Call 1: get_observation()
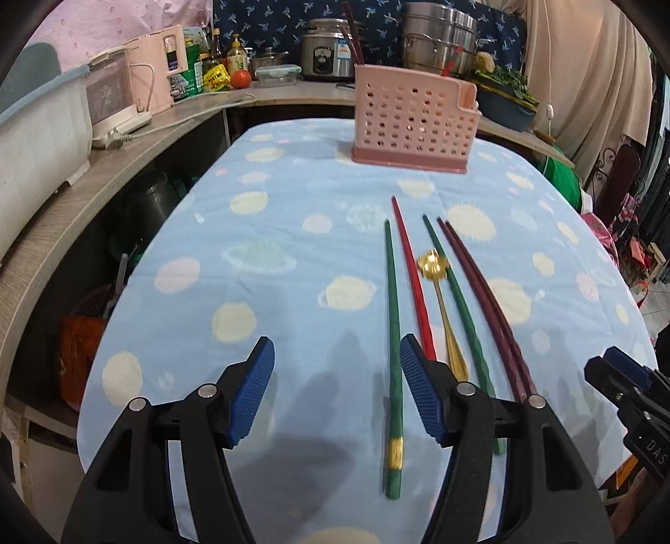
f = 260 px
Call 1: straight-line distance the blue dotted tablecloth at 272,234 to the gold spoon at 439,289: 6.3 inches
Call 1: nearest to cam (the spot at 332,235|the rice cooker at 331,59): The spot at 332,235
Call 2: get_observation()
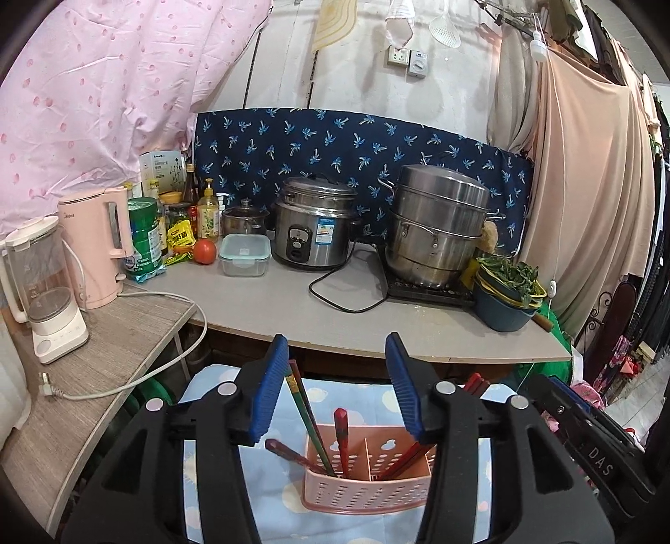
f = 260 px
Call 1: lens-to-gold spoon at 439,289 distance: 8.0 inches
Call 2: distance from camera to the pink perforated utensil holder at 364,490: 7.0 inches
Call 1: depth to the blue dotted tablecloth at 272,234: 9.5 inches
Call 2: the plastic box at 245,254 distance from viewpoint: 26.2 inches
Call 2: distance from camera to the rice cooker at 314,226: 27.8 inches
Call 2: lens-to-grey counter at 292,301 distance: 24.3 inches
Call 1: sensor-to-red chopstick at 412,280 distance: 8.1 inches
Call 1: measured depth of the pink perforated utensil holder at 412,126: 11.8 inches
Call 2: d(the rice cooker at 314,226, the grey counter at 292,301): 8.8 inches
